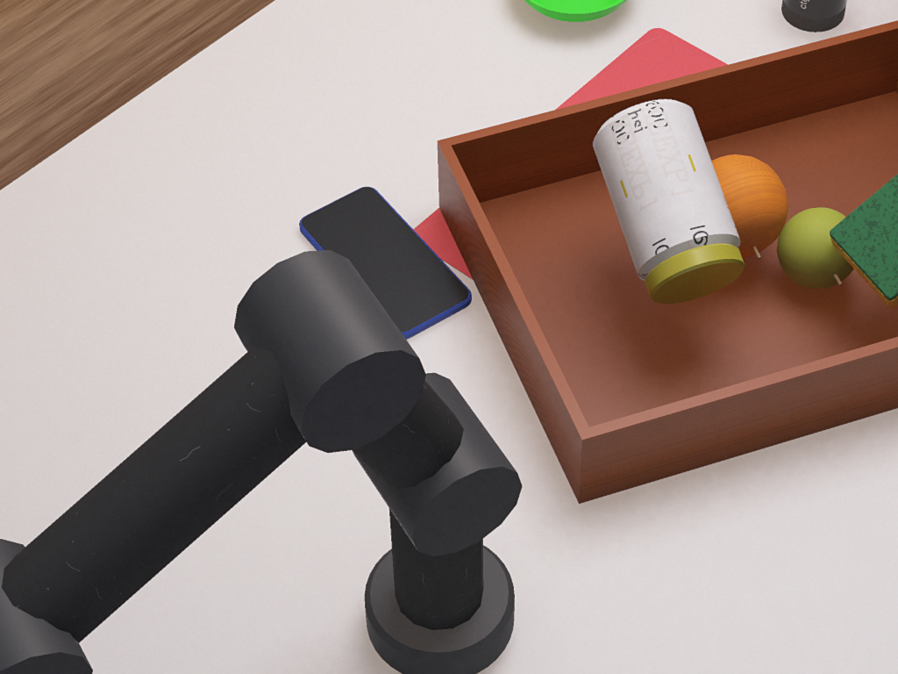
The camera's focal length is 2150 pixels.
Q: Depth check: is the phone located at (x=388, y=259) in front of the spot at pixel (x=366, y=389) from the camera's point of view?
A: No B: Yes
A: A: No
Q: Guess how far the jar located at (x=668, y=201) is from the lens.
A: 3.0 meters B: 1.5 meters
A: B: 1.5 meters
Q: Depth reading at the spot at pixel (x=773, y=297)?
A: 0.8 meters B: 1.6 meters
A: B: 1.6 meters
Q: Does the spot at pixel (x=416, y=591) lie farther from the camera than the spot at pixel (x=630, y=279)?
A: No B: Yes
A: A: No
